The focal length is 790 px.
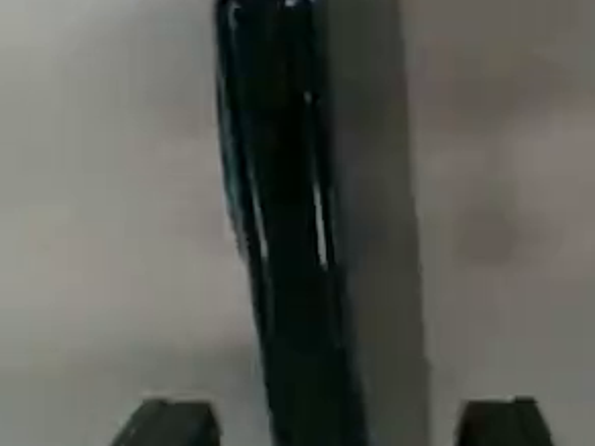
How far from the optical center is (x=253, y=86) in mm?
93

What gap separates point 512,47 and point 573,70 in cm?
1.3

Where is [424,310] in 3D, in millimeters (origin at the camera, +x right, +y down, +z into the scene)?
(30, 20, 181)

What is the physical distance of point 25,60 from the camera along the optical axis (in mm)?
170

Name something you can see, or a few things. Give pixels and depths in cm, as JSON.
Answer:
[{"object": "slim dark model phone", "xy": [325, 255], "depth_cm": 10.1}]

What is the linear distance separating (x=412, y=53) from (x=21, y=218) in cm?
9.6

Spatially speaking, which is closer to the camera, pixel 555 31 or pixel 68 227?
pixel 555 31

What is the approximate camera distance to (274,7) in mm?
89

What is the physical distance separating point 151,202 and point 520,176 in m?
0.081

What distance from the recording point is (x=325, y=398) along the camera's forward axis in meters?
0.110

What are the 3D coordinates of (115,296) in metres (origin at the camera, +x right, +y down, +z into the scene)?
(-0.042, 0.017, 0.192)

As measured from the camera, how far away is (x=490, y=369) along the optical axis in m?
0.186

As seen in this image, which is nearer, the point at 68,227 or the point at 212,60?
the point at 212,60

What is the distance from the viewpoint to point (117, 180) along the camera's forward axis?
17.9 cm

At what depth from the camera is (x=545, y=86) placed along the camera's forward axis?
156 mm

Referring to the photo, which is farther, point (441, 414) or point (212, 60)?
point (441, 414)

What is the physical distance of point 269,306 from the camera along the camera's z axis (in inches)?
4.14
